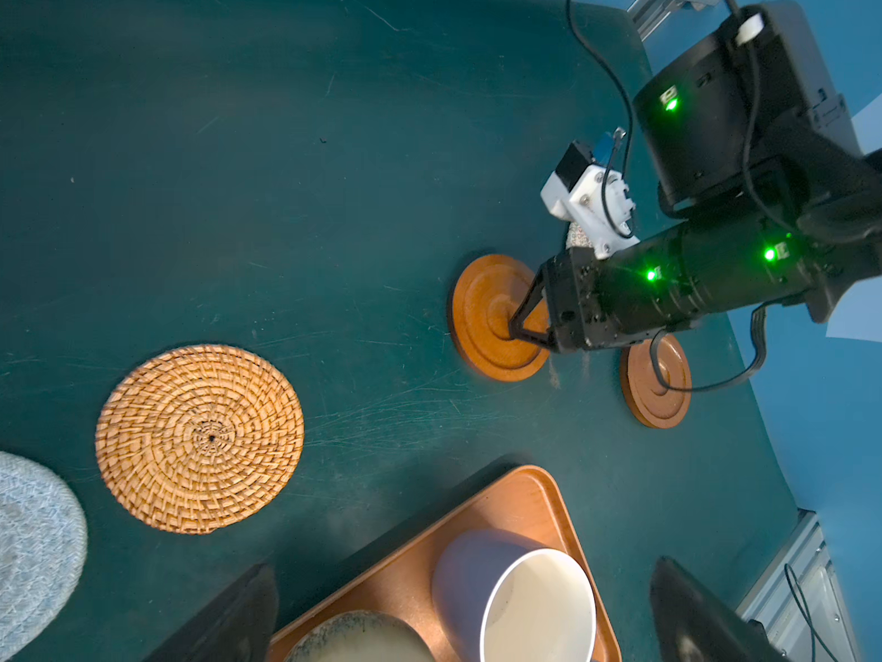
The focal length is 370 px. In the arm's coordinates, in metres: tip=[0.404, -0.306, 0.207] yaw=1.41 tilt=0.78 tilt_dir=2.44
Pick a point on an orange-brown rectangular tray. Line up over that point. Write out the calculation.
Orange-brown rectangular tray: pixel (518, 504)
Going straight down, the gripper lands at: (331, 485)
Gap right in the picture ≈ 0.156 m
Gap up in the picture ≈ -0.024 m
Picture right, in the arm's axes = (cos(yaw), sin(yaw)) = (cos(1.41), sin(1.41)) = (0.160, 0.987)
Picture up, in the arm's axes = (-sin(yaw), cos(yaw)) = (-0.987, 0.160)
Move = gap right · picture right + gap up · picture up = 0.156 · (0.160, 0.987) + (-0.024) · (-0.987, 0.160) = (0.049, 0.150) m
New position = tip + move = (0.404, -0.306) + (0.049, 0.150) = (0.453, -0.156) m
Distance to move = √(0.049² + 0.150²) = 0.158 m
Lined up to begin with (within 0.02 m)? 0.158 ≥ 0.02, so no
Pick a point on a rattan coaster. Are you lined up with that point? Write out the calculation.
Rattan coaster: pixel (202, 422)
Going straight down, the gripper lands at: (331, 485)
Gap right in the picture ≈ -0.079 m
Gap up in the picture ≈ 0.040 m
Picture right, in the arm's axes = (cos(yaw), sin(yaw)) = (cos(1.41), sin(1.41)) = (0.160, 0.987)
Picture up, in the arm's axes = (-sin(yaw), cos(yaw)) = (-0.987, 0.160)
Move = gap right · picture right + gap up · picture up = -0.079 · (0.160, 0.987) + 0.040 · (-0.987, 0.160) = (-0.052, -0.072) m
New position = tip + move = (0.404, -0.306) + (-0.052, -0.072) = (0.352, -0.378) m
Distance to move = √((-0.052)² + (-0.072)²) = 0.089 m
Lined up (within 0.02 m)? 0.089 ≥ 0.02, so no
